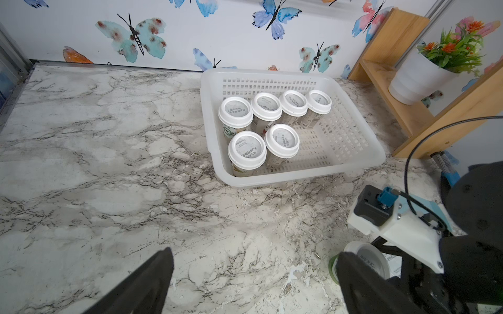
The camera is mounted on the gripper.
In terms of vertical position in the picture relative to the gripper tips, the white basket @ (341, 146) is further up.
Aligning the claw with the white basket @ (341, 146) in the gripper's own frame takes 20.6 centimetres right and 7.2 centimetres down.
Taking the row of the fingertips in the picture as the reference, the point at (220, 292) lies below it.
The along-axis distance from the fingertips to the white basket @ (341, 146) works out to 32.0 centimetres.
